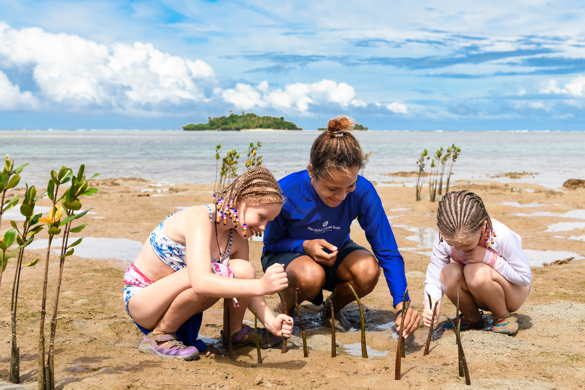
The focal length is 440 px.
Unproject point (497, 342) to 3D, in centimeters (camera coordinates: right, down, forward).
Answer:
(135, 97, 289)

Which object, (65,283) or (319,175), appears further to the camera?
(65,283)

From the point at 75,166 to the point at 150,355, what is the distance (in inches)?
716

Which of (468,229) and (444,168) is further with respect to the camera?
(444,168)

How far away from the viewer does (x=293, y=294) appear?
3393 mm

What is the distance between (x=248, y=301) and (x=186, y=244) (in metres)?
0.67

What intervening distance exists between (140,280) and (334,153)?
1529 mm

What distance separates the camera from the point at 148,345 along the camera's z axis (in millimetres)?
2775

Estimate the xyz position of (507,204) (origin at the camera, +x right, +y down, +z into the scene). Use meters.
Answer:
(4.93, 0.21, 10.04)

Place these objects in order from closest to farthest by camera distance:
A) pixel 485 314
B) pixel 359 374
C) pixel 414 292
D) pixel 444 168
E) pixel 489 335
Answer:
pixel 359 374, pixel 489 335, pixel 485 314, pixel 414 292, pixel 444 168

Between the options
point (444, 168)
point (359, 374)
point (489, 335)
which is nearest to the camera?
point (359, 374)

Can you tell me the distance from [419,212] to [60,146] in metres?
33.8

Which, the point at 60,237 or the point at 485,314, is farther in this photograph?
the point at 60,237

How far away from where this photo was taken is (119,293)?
4.26 meters

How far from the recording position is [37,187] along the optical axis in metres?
12.1

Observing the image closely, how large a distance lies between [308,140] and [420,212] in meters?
45.1

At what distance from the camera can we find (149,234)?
22.3ft

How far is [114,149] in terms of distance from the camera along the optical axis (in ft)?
104

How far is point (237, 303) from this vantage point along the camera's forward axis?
2.86 meters

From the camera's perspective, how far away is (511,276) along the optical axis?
298 cm

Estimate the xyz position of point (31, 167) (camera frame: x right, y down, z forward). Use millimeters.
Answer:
(-10628, -1137, 17828)

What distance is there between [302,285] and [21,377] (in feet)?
5.91

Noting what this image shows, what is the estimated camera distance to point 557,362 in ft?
8.20
